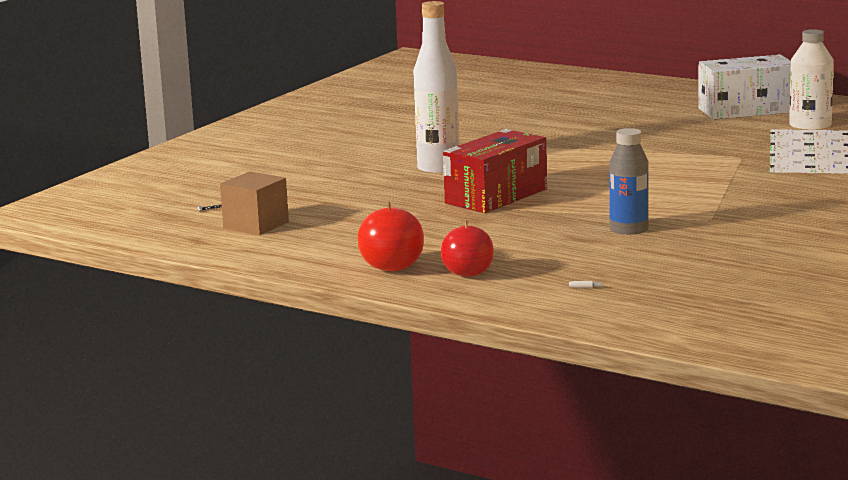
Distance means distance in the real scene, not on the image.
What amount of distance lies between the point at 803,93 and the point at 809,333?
79.7 cm

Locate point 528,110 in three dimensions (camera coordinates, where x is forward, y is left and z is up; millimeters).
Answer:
(2920, -161, 199)

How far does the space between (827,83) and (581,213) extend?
52.6cm

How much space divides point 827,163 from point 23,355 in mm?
2175

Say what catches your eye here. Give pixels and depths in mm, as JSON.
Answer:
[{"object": "bottle", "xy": [629, 185], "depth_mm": 2333}]

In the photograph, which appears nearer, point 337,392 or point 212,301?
point 337,392

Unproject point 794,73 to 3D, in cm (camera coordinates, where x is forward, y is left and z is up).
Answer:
(275.4, -53.7, 24.1)

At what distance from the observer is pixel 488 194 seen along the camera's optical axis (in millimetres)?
2449

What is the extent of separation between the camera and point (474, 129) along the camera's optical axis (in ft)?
9.29

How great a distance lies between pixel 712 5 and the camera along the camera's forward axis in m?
3.00

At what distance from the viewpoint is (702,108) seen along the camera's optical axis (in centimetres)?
287.5

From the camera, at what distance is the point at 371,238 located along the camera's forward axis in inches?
87.68

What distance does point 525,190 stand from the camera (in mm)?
2505

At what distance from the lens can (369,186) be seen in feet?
8.47

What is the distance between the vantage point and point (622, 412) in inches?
131.09

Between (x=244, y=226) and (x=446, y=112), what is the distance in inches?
14.13

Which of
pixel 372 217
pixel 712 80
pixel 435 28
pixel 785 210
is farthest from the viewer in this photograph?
pixel 712 80

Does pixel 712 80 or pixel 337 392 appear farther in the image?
pixel 337 392
